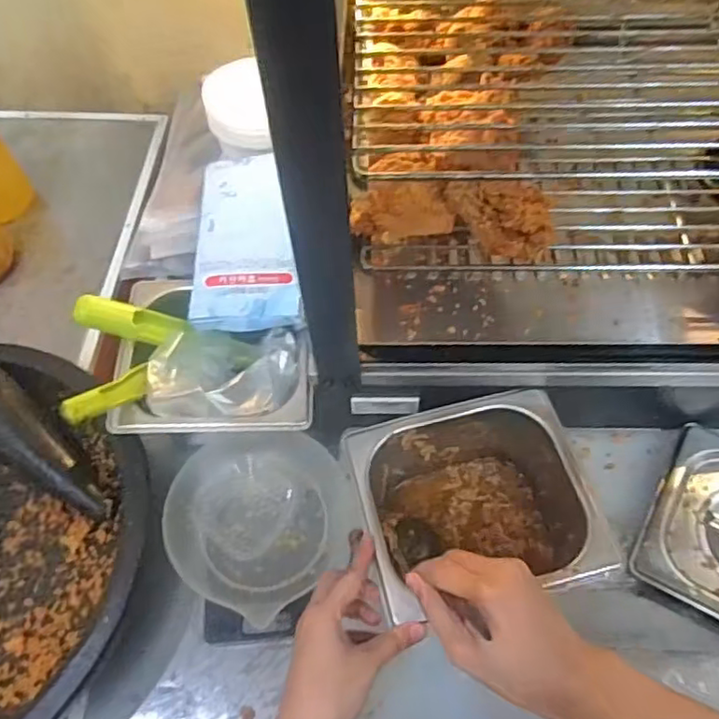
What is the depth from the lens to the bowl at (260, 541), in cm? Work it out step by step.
Edges: (161, 526), (359, 526)
Real span across the view ≈ 17.5 cm
Span in pixels = 359 − 161 = 198 px
Focal length ≈ 630 px
Distance = focal length × real span / span in pixels = 630 × 17.5 / 198 = 55.7 cm
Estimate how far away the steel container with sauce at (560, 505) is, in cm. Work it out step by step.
Edges: (365, 527), (583, 472)
Real span across the view ≈ 18.4 cm
Span in pixels = √((583 − 365)² + (527 − 472)²) = 225 px
Distance = focal length × real span / span in pixels = 630 × 18.4 / 225 = 51.5 cm
